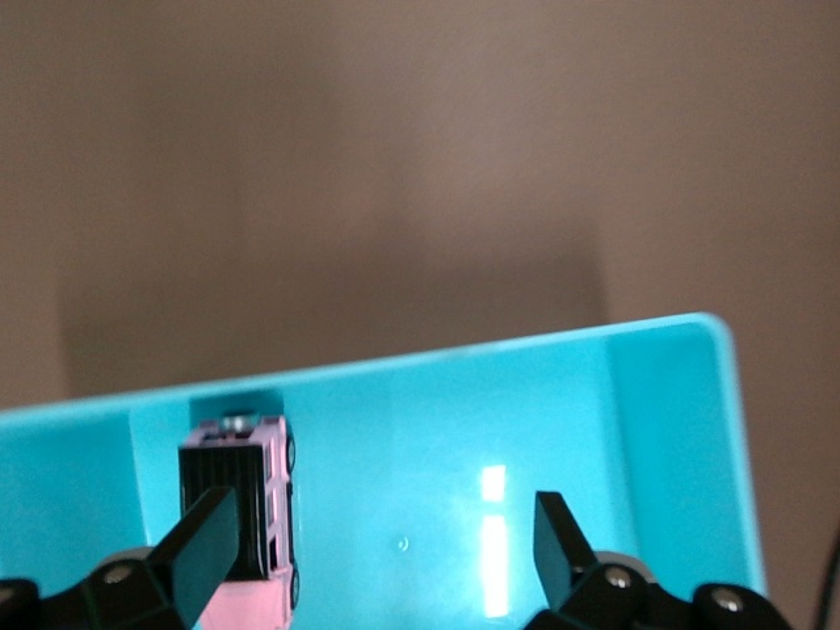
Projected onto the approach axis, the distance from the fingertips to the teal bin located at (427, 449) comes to 0.147 m.
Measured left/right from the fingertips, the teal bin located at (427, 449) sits 0.015 m to the right.
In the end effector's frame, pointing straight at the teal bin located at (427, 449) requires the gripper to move down.
